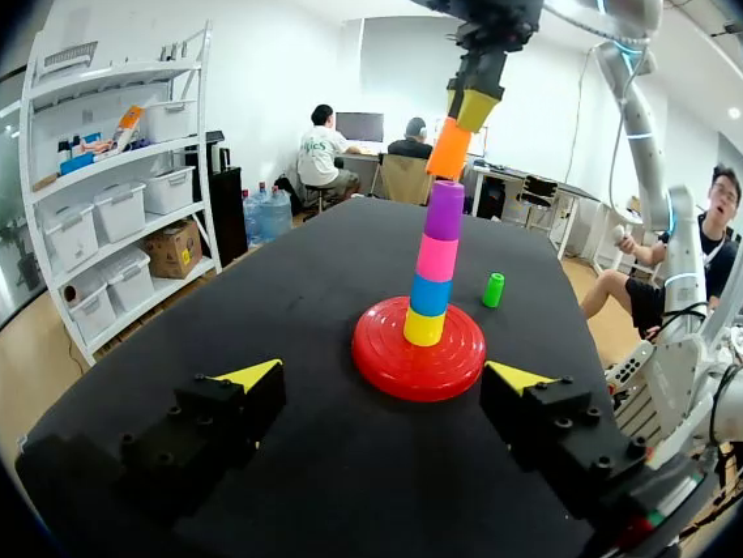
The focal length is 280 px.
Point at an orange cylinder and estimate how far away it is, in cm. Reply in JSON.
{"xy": [448, 149], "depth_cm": 22.3}
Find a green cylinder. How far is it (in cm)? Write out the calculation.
Location: (494, 288)
Edges: (488, 308), (499, 271)
Apparent size = sqrt((499 - 488)^2 + (308 - 271)^2) = 39 px
Actual size: about 6.3 cm
Distance = focal length * actual size / apparent size = 280 * 6.3 / 39 = 45.2 cm
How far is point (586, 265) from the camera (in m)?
2.402
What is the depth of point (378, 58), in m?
2.680
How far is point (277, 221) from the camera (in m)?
2.030
